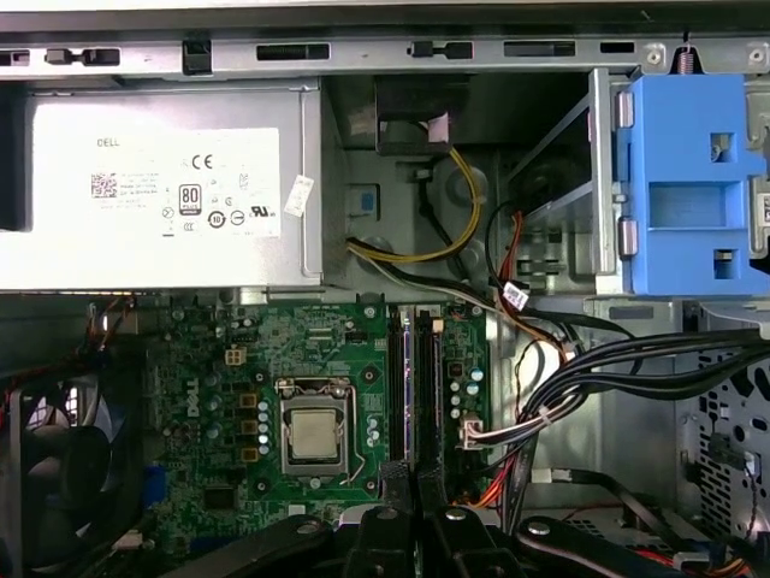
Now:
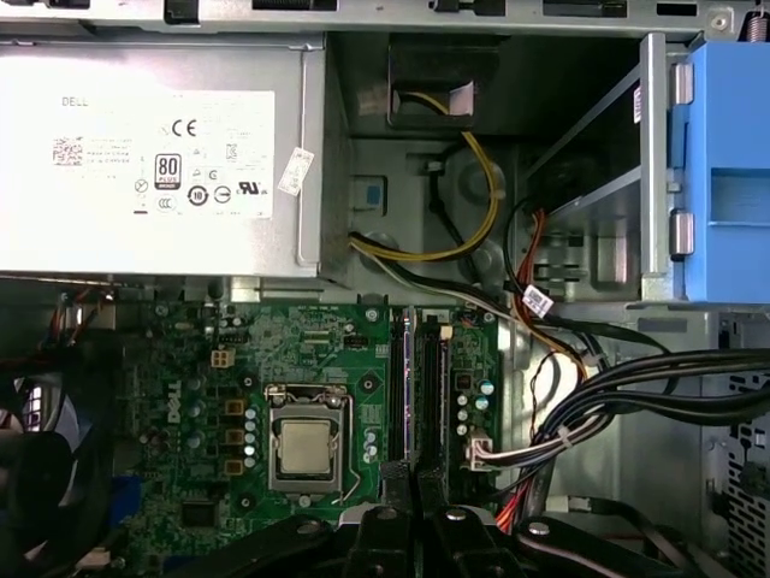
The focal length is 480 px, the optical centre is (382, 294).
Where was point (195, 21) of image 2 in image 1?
[209, 71]
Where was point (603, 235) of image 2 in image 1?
[580, 231]
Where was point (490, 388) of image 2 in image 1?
[479, 375]
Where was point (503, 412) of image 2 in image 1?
[493, 396]
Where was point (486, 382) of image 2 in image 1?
[476, 369]
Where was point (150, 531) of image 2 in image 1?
[176, 515]
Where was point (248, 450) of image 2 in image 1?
[262, 439]
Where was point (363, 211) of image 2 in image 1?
[359, 216]
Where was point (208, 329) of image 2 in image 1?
[219, 329]
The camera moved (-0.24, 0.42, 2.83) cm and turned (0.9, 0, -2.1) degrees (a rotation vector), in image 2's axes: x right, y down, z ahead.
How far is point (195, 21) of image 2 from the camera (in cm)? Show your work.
Same point in image 1: (209, 71)
Lens distortion: small
Corrected for the turn = (209, 71) rotated by (-0.9, 0, 2.1) degrees = (218, 74)
Parallax in y = 74 − 21 = 53 px
Pixels from centre = 74 − 294 = -220 px
Depth = (focal length × move down − pixels from centre × move ahead) / parallax = (480 × 0.42 − (-220) × 2.83) / 53 = (201.6 − (-622.6)) / 53 = 824.2 / 53 = 15.6 cm
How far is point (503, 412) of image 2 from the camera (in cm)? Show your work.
Same point in image 1: (493, 396)
Lens distortion: small
Corrected for the turn = (493, 396) rotated by (-0.9, 0, 2.1) degrees = (489, 408)
Parallax in x = 489 − 503 = -14 px
Pixels from centre = 489 − 382 = 107 px
Depth = (focal length × move right − pixels from centre × move ahead) / parallax = (480 × (-0.24) − 107 × 2.83) / (-14) = (-115.2 − 302.81) / (-14) = -418.01 / (-14) = 29.9 cm
